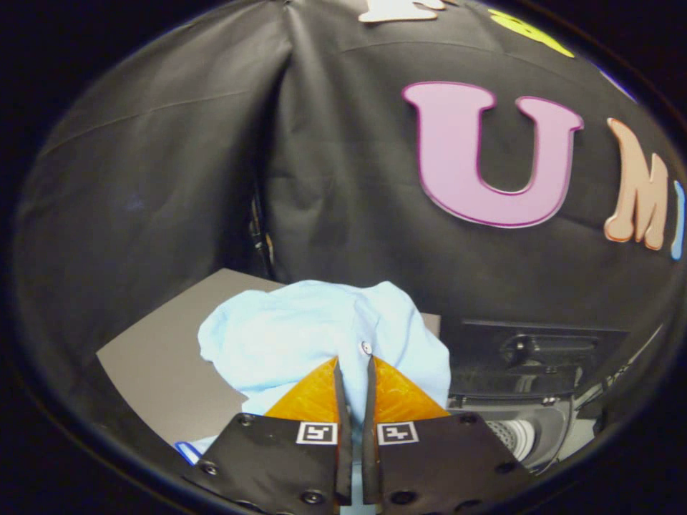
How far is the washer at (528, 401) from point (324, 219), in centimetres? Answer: 60.1 cm
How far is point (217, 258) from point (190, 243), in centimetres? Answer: 6.7 cm
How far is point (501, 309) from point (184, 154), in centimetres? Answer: 68.0 cm
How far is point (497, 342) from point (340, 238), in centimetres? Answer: 37.9 cm
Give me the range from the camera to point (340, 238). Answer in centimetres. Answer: 50.6 cm
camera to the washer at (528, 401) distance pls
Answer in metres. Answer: 0.246 m
